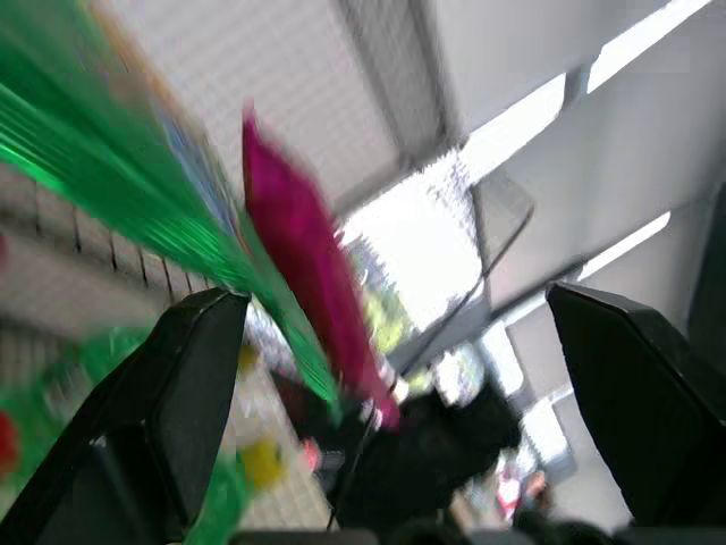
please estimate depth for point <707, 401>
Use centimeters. 6 centimeters
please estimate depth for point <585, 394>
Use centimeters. 9 centimeters
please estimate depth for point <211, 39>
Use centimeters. 53 centimeters
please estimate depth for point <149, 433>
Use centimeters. 6 centimeters
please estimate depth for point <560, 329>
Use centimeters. 10 centimeters
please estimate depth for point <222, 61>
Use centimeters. 55 centimeters
